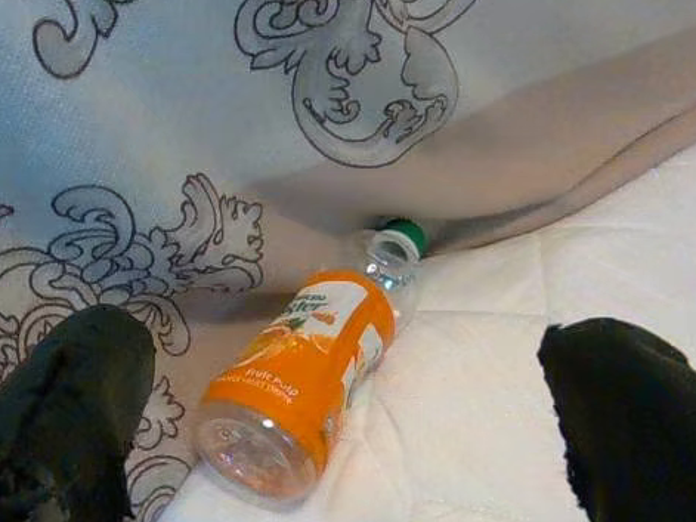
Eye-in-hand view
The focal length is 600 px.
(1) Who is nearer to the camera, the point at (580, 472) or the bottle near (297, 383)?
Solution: Should be the point at (580, 472).
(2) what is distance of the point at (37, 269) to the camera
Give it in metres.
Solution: It's 0.199 m away.
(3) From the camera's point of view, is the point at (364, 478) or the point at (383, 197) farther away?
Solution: The point at (383, 197) is more distant.
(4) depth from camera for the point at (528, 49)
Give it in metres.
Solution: The camera is 0.358 m from the point at (528, 49).
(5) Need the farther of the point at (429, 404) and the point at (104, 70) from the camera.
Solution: I think the point at (429, 404).
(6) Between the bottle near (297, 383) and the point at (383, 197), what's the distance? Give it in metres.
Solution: It's about 0.128 m.
